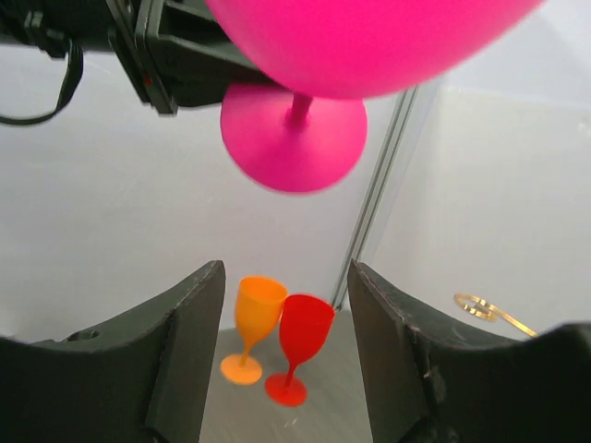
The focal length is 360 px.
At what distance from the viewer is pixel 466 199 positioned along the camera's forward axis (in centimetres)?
75.9

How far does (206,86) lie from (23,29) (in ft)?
0.319

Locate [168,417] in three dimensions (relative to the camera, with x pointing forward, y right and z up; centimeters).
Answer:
(8.4, -2.9, -4.5)

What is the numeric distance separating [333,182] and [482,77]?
0.732 metres

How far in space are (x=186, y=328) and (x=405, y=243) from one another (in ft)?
2.719

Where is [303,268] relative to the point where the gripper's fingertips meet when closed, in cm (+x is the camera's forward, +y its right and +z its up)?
(74.1, 3.3, -8.6)

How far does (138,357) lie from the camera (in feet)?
0.223

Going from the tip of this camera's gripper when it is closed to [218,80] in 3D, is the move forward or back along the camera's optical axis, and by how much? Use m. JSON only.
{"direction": "forward", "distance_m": 0.027}

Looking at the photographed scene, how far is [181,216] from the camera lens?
25.79 inches

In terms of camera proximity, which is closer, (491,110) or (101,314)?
(101,314)

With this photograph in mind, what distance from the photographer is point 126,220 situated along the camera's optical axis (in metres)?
0.600

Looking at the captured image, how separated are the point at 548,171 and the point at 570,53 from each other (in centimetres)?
20.7

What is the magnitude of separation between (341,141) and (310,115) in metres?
0.020

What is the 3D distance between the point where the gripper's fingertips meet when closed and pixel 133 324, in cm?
7.5

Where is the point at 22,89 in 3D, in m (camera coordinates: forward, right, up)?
(0.457, -0.342, 0.174)

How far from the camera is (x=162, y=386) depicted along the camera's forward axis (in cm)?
8.0

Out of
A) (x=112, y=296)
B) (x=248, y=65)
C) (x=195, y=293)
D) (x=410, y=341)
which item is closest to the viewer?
(x=410, y=341)

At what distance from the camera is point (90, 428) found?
58mm

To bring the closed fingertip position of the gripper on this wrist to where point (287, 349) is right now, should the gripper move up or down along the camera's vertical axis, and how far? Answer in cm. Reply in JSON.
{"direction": "down", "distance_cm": 17.6}

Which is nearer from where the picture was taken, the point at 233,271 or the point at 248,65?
the point at 248,65

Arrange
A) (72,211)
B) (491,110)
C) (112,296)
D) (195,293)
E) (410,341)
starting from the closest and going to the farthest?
(410,341) → (195,293) → (72,211) → (112,296) → (491,110)

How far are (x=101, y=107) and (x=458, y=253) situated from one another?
0.715m

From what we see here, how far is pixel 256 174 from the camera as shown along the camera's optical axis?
0.591 ft

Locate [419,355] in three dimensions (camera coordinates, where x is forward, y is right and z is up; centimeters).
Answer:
(7.0, 2.5, -2.5)

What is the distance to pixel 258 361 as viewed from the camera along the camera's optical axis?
0.674 metres

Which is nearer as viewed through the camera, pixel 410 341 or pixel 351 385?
pixel 410 341

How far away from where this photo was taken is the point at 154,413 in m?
0.076
